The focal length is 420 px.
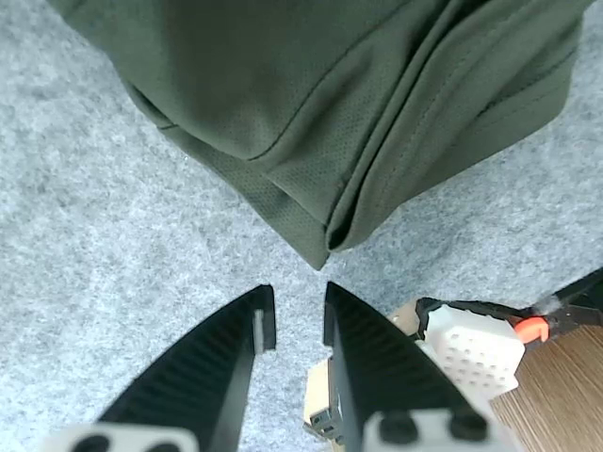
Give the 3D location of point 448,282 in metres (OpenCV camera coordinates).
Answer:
(0.073, 0.027, 0.208)

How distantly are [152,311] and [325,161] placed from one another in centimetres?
10.1

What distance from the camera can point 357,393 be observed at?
8.2cm

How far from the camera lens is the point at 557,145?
17.1cm

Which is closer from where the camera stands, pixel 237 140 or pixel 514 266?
pixel 237 140

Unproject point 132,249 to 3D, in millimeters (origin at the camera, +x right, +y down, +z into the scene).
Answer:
(-64, 8, 163)

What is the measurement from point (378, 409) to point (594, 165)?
0.162 metres

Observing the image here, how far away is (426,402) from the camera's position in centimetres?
7.9

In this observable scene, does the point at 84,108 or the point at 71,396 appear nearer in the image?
the point at 84,108

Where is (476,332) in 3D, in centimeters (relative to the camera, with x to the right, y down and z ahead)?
(8.8, 5.3, 21.3)

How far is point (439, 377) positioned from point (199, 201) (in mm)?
103

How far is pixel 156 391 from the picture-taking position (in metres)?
0.086

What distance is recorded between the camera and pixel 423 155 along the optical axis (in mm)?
151

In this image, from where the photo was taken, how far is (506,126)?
0.506 ft

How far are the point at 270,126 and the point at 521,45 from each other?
0.272ft

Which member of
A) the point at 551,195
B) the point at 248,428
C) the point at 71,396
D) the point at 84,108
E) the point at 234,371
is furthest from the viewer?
the point at 248,428

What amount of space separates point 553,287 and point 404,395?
0.184 m

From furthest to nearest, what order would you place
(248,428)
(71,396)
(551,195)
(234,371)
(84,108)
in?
(248,428), (71,396), (551,195), (84,108), (234,371)

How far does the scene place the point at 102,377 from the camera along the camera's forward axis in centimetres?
20.4

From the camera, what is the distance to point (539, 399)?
13.87 inches

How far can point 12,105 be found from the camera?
12.6 centimetres

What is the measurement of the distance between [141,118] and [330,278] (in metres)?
0.103

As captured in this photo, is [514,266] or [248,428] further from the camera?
[248,428]
